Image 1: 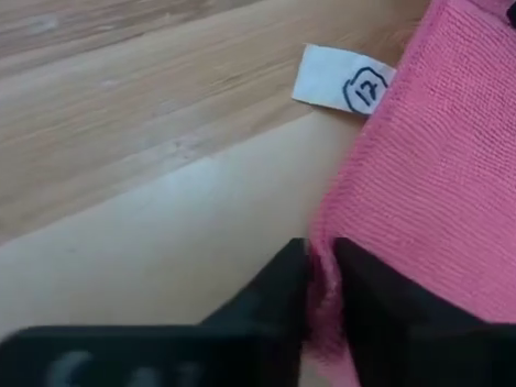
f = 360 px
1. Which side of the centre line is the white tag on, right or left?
right
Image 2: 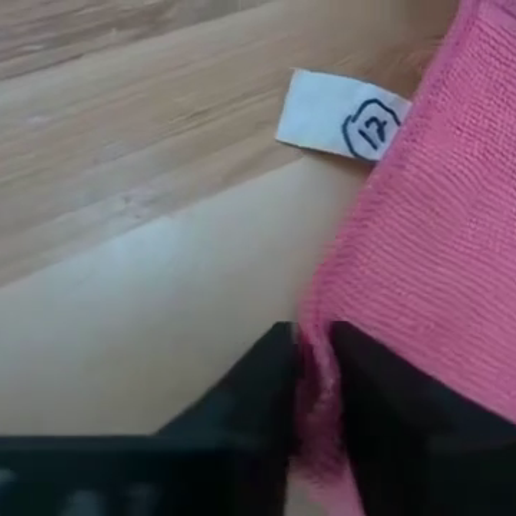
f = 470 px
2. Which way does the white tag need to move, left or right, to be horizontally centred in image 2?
left
